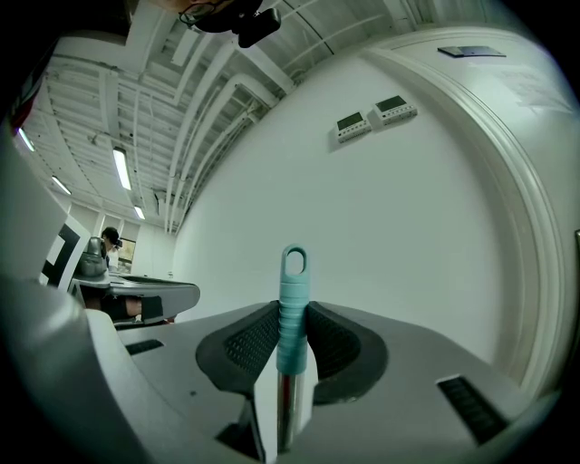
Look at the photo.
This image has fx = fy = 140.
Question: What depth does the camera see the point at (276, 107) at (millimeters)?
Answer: roughly 745 mm

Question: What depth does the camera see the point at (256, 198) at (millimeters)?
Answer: roughly 502 mm

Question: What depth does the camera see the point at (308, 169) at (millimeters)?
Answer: roughly 350 mm

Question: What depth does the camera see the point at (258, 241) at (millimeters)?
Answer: roughly 414 mm

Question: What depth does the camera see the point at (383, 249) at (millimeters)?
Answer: roughly 188 mm

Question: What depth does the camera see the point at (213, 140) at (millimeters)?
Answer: roughly 1391 mm

